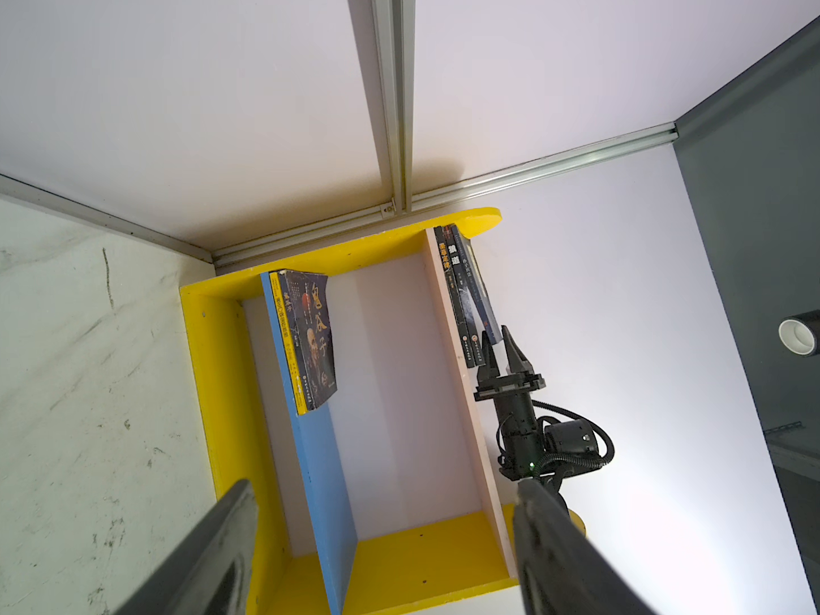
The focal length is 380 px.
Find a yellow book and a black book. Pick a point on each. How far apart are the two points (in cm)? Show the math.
Yellow book: pixel (277, 288), depth ≈ 59.7 cm
Black book: pixel (439, 229), depth ≈ 59.5 cm
Offset across the image ≈ 26.8 cm
Depth offset = 59.7 - 59.5 = 0.2 cm
Straight-line distance = sqrt(offset across the image^2 + depth offset^2) = sqrt(26.8^2 + 0.2^2) = 26.8 cm
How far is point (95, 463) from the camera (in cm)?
38.6
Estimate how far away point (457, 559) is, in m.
0.62
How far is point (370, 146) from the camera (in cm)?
52.8
